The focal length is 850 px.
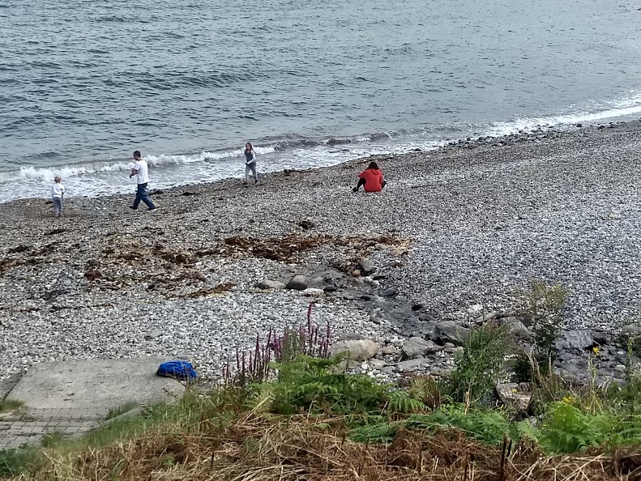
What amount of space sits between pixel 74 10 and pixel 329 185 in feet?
172

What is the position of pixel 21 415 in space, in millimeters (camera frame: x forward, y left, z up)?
(8818, 3037, -1767)

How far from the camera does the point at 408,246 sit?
56.3 ft

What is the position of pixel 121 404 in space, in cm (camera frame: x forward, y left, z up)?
(899, 206, -170)

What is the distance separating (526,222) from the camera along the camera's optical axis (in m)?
18.2

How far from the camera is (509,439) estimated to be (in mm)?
4308

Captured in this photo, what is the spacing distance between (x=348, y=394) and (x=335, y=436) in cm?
96

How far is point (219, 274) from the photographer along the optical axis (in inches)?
634

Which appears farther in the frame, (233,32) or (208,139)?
(233,32)

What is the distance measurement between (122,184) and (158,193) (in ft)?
5.67

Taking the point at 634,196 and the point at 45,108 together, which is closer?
the point at 634,196

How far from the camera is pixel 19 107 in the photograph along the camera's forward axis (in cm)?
3517

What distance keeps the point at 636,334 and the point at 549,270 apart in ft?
11.8

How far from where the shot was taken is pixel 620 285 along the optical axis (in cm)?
1328

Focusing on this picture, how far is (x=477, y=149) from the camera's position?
29827mm

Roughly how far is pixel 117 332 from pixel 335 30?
52.7 m

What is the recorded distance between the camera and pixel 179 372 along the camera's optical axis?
10138mm

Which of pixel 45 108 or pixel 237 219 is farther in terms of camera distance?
pixel 45 108

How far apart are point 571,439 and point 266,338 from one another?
7.76m

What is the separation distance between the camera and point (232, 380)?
272 inches

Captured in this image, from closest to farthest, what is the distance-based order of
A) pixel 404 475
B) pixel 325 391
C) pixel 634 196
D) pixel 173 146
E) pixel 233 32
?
pixel 404 475 < pixel 325 391 < pixel 634 196 < pixel 173 146 < pixel 233 32

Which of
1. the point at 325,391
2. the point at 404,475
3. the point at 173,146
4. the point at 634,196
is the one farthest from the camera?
the point at 173,146

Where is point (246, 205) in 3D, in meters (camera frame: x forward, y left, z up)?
(22.19, 1.91, 0.93)
